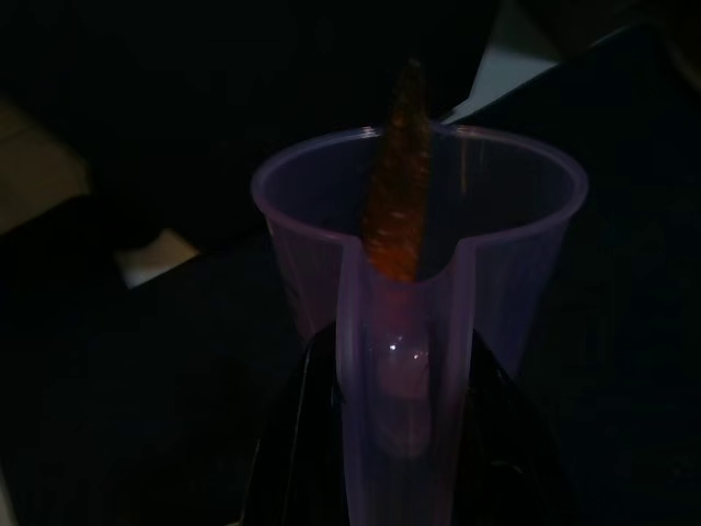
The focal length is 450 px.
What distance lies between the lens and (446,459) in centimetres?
8.0

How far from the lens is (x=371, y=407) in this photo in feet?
0.292

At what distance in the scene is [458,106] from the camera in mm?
751

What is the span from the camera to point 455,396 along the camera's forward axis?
0.075 meters

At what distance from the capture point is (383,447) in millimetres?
92

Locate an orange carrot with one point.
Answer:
(395, 176)

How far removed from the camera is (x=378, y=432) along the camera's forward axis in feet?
0.299

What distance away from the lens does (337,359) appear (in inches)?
3.17

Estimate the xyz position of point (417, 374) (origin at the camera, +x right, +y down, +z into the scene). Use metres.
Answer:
(0.013, 0.023, 0.086)

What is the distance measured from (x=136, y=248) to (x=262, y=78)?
0.441 meters

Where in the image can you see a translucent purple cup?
(415, 329)

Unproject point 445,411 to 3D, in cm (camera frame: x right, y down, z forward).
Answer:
(1.7, 2.7, 7.8)

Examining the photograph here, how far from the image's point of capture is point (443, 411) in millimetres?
79
